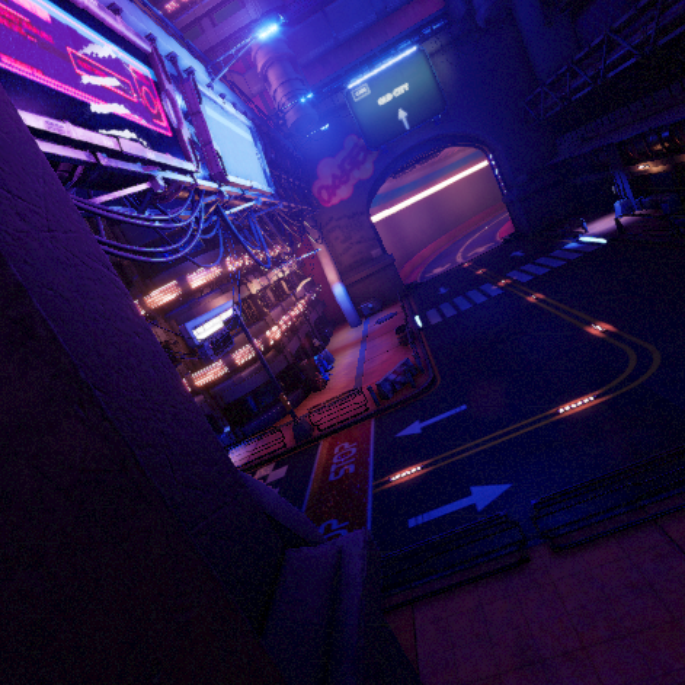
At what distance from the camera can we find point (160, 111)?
11.4 m

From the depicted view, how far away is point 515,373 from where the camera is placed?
18.0 metres

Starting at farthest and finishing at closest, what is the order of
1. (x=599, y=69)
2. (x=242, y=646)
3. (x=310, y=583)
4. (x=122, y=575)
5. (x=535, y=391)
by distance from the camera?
(x=599, y=69) → (x=535, y=391) → (x=310, y=583) → (x=242, y=646) → (x=122, y=575)

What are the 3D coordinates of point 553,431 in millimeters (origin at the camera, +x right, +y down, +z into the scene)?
(6068, 2564, 13277)

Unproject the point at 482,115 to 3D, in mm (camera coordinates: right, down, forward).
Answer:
(12156, -19660, 40935)

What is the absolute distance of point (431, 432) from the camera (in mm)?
16774

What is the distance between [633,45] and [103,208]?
2627 cm

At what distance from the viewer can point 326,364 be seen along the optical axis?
32.4 m

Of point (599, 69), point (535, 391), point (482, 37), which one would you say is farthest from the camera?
point (482, 37)

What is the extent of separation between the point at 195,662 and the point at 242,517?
3.05 metres

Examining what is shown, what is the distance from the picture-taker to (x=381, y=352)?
29.7 m

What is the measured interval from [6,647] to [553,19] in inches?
1862

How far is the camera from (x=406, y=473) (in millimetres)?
14862

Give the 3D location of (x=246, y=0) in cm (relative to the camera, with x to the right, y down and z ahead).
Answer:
(-988, -3523, 4911)

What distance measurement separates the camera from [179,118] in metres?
12.1

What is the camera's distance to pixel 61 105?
753 cm

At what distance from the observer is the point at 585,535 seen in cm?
914

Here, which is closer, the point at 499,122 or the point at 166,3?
the point at 499,122

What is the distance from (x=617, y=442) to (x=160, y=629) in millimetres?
12494

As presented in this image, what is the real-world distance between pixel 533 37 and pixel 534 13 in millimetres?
1535

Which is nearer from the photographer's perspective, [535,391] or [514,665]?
[514,665]

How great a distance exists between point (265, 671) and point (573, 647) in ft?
24.1

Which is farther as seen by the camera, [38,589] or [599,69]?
[599,69]
